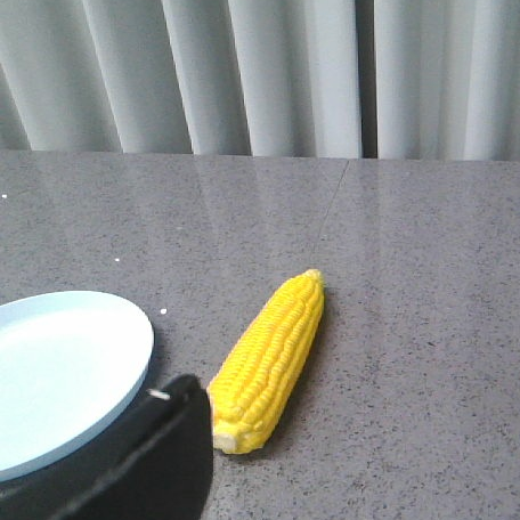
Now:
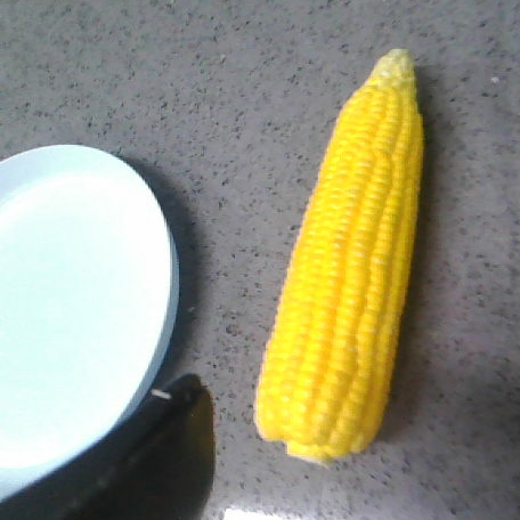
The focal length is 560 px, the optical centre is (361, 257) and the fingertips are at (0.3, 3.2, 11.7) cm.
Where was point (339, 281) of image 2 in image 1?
[266, 344]
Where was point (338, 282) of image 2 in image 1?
[265, 344]
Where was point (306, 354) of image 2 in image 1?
[240, 372]
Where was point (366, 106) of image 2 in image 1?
[296, 282]
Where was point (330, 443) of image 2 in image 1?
[243, 418]
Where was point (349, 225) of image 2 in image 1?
[277, 323]
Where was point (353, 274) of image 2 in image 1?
[275, 343]
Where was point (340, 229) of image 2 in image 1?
[271, 324]
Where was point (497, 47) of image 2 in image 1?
[369, 284]
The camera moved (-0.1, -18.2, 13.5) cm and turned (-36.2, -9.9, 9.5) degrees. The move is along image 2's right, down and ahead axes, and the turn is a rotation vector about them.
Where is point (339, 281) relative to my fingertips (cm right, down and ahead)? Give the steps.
Same point in image 1: (266, 344)
Lens distortion: small
Corrected for the turn = (266, 344) rotated by (36.2, 9.9, -9.5) degrees = (347, -22)
Shift in y = -22 - 281 = -303 px
Pixels from centre = -22 - 257 = -279 px
Depth = (focal length × move down - pixels from centre × move ahead) / shift = (560 × (-18.2) - (-279) × 13.5) / (-303) = (-10192 - (-3766.5)) / (-303) = -6425.5 / (-303) = 21.2 cm
Right of the camera = (x - centre x) × depth / focal length = (339 - 361) × 21.2 / 560 = -0.8 cm
Down from the camera = (y - centre y) × depth / focal length = (281 - 257) × 21.2 / 560 = 0.9 cm
From the fingertips = (right, down, depth) - fingertips = (-0.8, 0.9, 21.2) - (0.3, 3.2, 11.7) = (-1.1, -2.3, 9.5) cm
Between the fingers? no
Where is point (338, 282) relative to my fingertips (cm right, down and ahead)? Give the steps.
Same point in image 1: (265, 344)
Lens distortion: small
Corrected for the turn = (265, 344) rotated by (36.2, 9.9, -9.5) degrees = (346, -22)
Shift in y = -22 - 282 = -304 px
Pixels from centre = -22 - 257 = -279 px
Depth = (focal length × move down - pixels from centre × move ahead) / shift = (560 × (-18.2) - (-279) × 13.5) / (-304) = (-10192 - (-3766.5)) / (-304) = -6425.5 / (-304) = 21.1 cm
Right of the camera = (x - centre x) × depth / focal length = (338 - 361) × 21.1 / 560 = -0.9 cm
Down from the camera = (y - centre y) × depth / focal length = (282 - 257) × 21.1 / 560 = 0.9 cm
From the fingertips = (right, down, depth) - fingertips = (-0.9, 0.9, 21.1) - (0.3, 3.2, 11.7) = (-1.2, -2.3, 9.4) cm
Between the fingers? no
